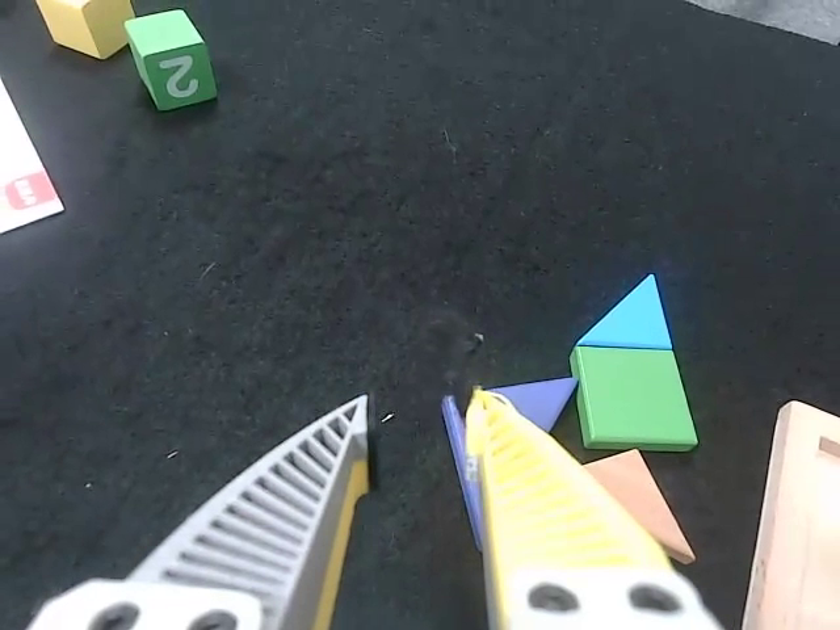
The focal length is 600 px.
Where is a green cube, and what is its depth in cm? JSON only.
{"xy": [172, 59], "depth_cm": 25.2}
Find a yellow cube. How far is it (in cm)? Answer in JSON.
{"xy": [85, 21], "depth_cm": 26.4}
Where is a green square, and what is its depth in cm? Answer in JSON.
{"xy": [634, 398], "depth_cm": 19.3}
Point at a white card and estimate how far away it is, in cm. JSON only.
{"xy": [21, 172], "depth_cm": 24.0}
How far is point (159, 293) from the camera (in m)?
0.213
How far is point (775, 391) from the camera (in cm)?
20.6
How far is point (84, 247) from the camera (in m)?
0.222
